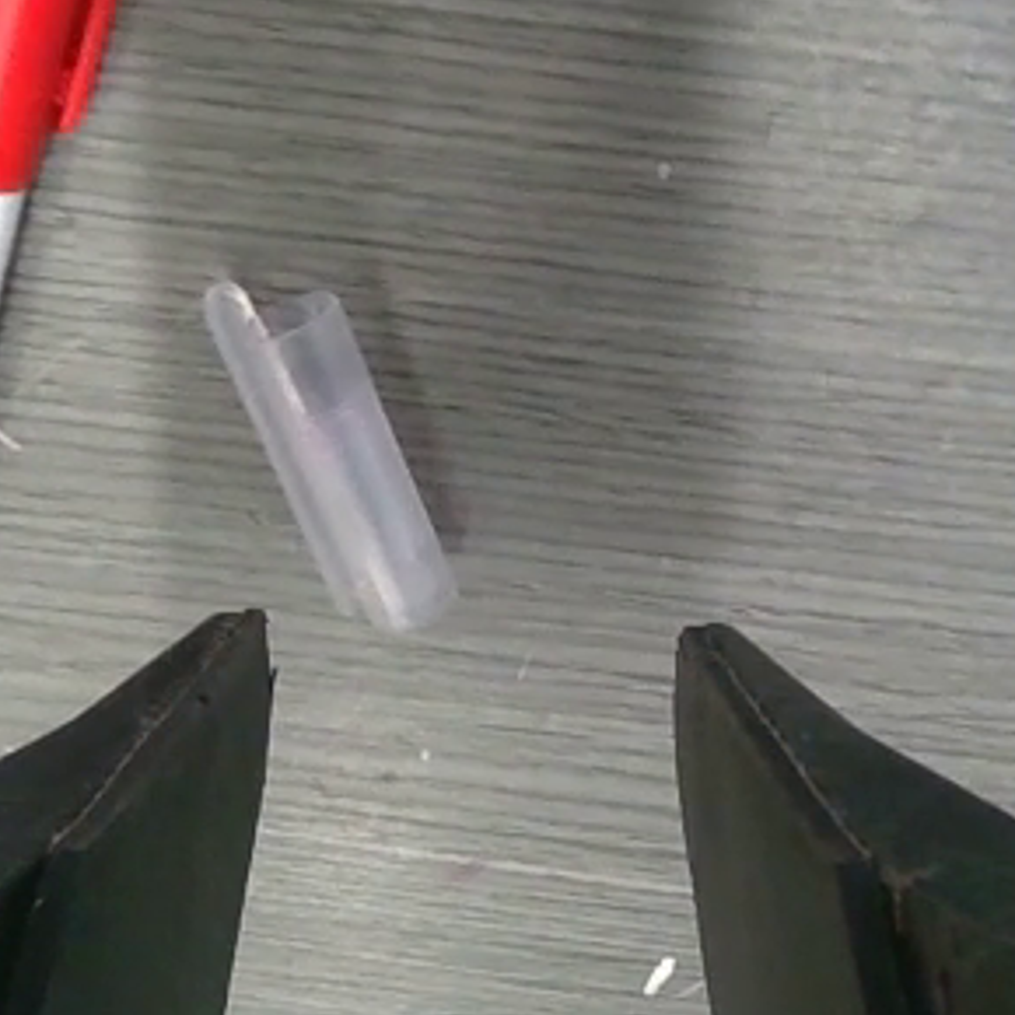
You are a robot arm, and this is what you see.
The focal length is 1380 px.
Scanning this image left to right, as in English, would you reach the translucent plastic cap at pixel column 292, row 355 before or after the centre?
before
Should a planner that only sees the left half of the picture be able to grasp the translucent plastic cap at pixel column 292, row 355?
yes
